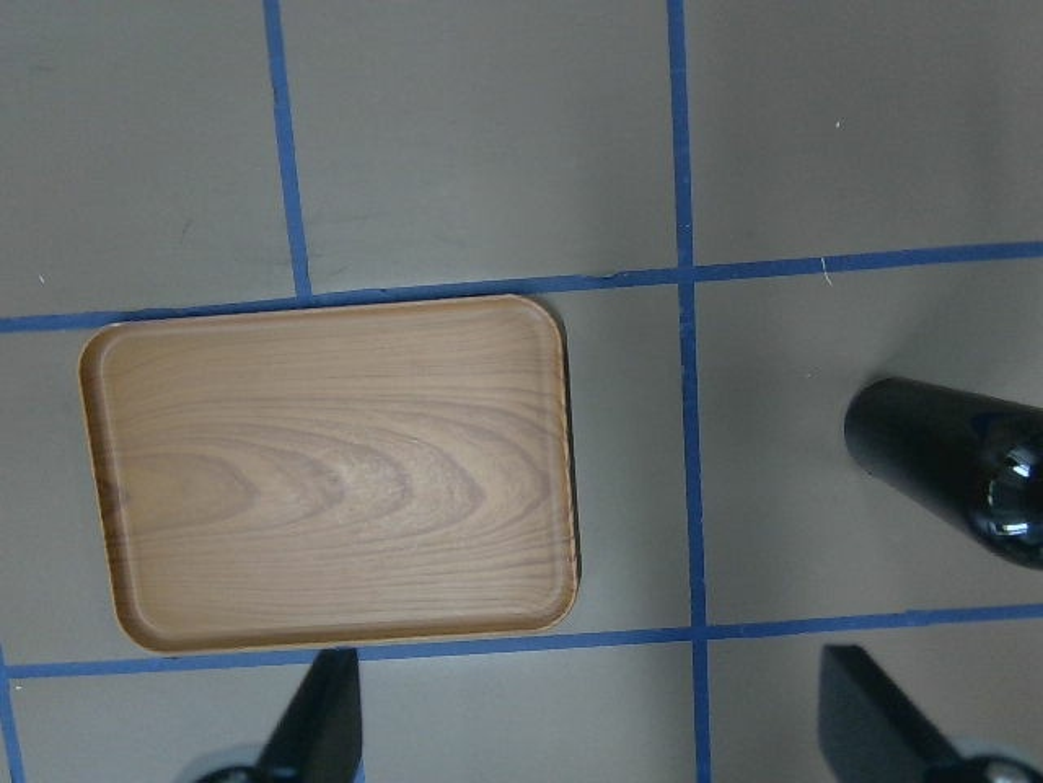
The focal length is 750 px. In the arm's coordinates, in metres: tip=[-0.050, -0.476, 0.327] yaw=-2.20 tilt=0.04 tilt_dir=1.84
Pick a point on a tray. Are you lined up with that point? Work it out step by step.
Tray: pixel (343, 473)
Where the gripper would land: (557, 413)
Error right in the image ≈ -0.142 m
Error up in the image ≈ -0.039 m
Image right, in the arm's axes = (cos(yaw), sin(yaw)) = (cos(-2.20), sin(-2.20)) = (-0.589, -0.808)
Image up, in the arm's axes = (-sin(yaw), cos(yaw)) = (0.808, -0.589)
Move = error right × image right + error up × image up = -0.142 × (-0.589, -0.808) + (-0.039) × (0.808, -0.589) = (0.052, 0.138) m
New position = tip + move = (-0.050, -0.476) + (0.052, 0.138) = (0.002, -0.338) m
Length of the move = √(0.052² + 0.138²) = 0.147 m
Lined up (within 0.02 m)? 0.147 ≥ 0.02, so no
